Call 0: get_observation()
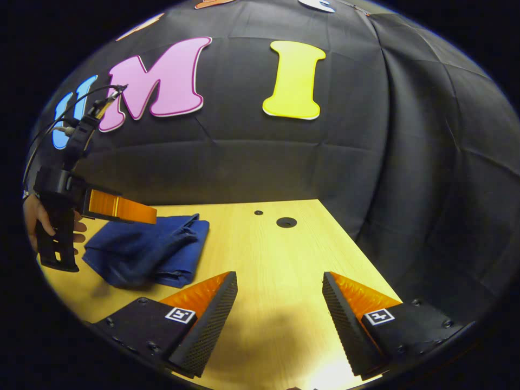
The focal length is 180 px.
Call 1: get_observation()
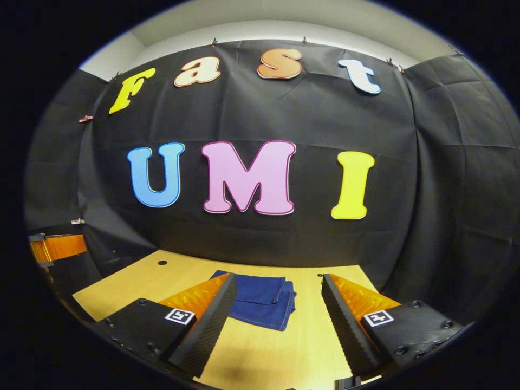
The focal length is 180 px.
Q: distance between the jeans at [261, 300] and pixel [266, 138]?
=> About 66.5 centimetres
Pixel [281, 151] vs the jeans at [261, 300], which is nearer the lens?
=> The jeans at [261, 300]
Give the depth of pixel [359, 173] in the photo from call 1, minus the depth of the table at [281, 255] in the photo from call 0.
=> 26.4 centimetres
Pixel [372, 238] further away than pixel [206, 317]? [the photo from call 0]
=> Yes
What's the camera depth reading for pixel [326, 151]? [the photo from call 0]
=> About 46.9 centimetres
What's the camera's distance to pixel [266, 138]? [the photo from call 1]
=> About 62.5 centimetres
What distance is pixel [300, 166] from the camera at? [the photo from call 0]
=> About 49.4 centimetres
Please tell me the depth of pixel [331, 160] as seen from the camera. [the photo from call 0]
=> About 48.7 centimetres
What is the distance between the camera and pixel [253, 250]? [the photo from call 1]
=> About 72.8 centimetres
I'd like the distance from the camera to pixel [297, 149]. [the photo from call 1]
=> About 61.7 centimetres
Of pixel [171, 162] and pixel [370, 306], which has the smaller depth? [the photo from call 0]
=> Pixel [370, 306]
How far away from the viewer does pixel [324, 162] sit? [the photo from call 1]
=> About 61.4 centimetres
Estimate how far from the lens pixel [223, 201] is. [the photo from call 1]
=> About 67.4 centimetres
